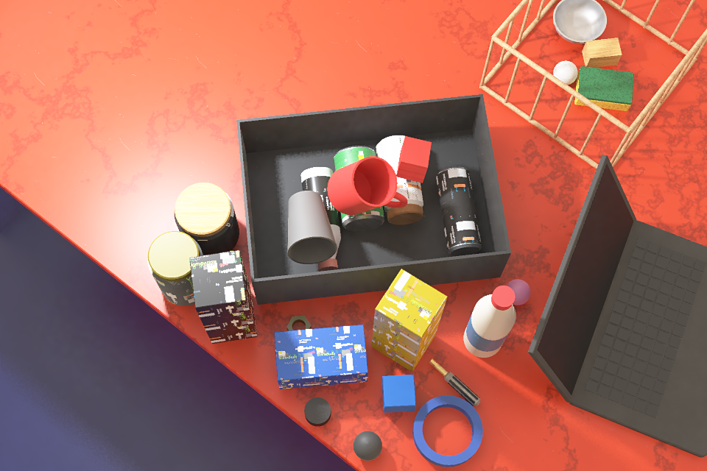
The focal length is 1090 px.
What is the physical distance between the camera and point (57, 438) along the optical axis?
90.03 inches

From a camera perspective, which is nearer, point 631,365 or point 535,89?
point 631,365

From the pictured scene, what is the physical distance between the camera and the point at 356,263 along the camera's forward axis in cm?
171.3

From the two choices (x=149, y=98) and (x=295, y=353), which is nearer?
(x=295, y=353)

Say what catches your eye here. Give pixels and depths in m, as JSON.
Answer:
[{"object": "block", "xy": [602, 52], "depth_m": 1.804}, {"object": "laptop", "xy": [629, 321], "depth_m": 1.674}]

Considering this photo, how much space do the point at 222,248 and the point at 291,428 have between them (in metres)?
0.733

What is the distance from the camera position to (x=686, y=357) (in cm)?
165.7

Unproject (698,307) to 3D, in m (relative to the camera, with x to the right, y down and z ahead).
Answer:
(0.531, 0.112, 1.683)

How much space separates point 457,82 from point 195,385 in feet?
3.015

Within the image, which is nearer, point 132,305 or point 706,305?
point 706,305

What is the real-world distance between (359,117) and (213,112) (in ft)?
0.858

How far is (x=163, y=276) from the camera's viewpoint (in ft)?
5.129

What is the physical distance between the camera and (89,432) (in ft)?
7.519

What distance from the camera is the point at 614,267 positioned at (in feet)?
5.528

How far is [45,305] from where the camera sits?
7.817 ft

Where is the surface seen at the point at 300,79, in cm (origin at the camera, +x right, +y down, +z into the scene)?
(-8.8, -26.1, 182.2)

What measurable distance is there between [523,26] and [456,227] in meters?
0.369

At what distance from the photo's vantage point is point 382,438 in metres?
1.624
